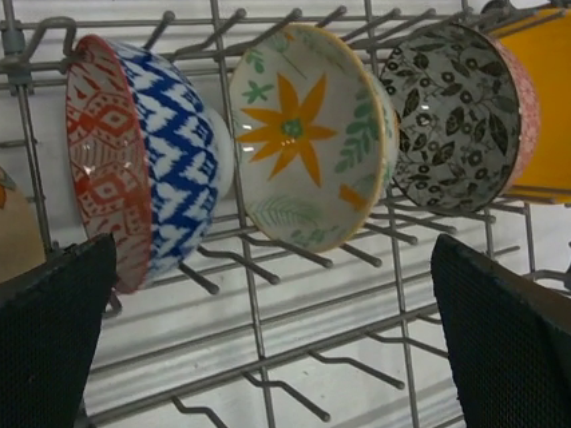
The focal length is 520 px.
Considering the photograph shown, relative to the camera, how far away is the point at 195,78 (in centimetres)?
30.5

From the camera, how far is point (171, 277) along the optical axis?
30.7 cm

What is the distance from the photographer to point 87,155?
0.28 m

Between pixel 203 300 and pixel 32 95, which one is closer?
pixel 32 95

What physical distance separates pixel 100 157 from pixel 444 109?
0.736ft

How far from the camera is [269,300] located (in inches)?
13.45

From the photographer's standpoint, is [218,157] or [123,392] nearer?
[218,157]

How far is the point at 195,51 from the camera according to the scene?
0.29 m

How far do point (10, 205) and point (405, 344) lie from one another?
0.28m

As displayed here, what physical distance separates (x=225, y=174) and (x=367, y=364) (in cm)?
21.1

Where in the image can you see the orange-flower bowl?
(306, 138)

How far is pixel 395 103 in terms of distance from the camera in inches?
13.84

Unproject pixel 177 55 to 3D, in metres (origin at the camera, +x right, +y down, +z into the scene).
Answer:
(-0.061, -0.089, 0.287)

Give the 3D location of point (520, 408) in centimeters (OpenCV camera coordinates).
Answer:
(4.2, 3.5, 9.5)

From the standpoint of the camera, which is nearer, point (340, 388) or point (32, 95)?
point (32, 95)

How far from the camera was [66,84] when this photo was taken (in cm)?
26.0

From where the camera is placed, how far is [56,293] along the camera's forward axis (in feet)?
0.37

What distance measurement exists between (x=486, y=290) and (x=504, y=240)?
0.38 metres
